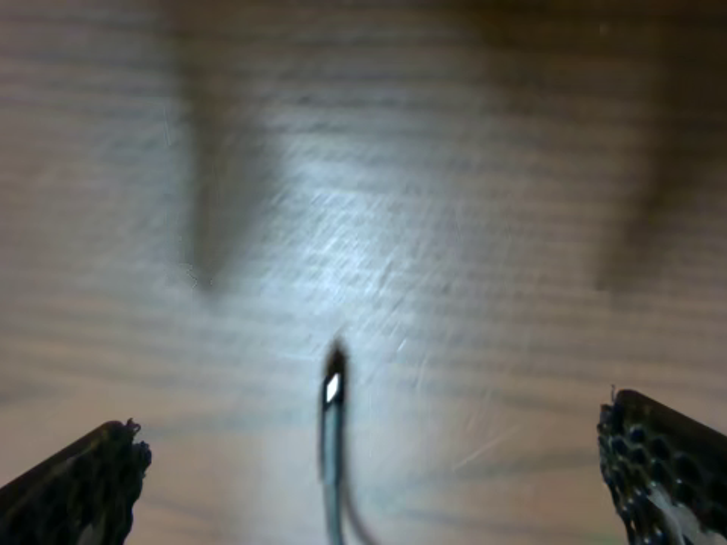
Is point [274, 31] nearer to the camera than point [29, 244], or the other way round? point [274, 31]
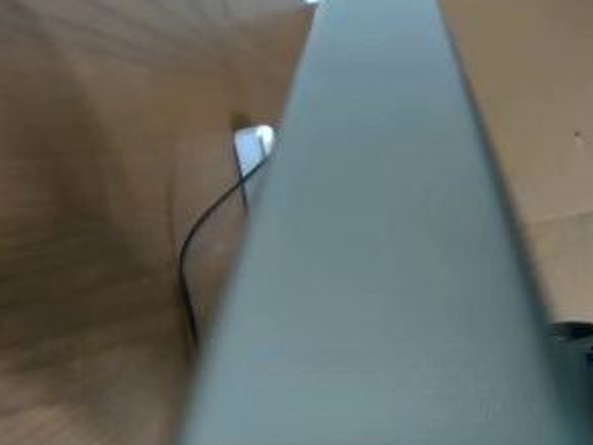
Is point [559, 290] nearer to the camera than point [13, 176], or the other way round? point [13, 176]
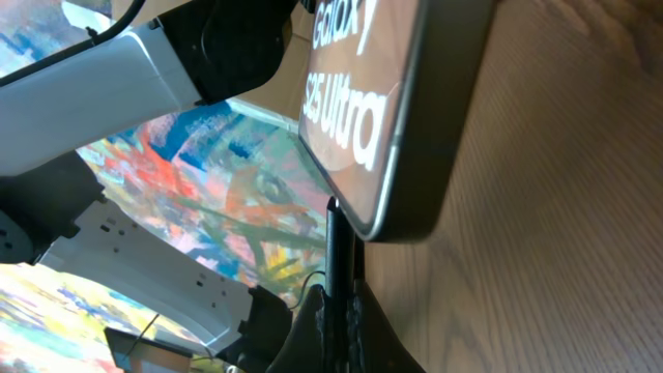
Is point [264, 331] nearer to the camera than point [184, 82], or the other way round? point [184, 82]
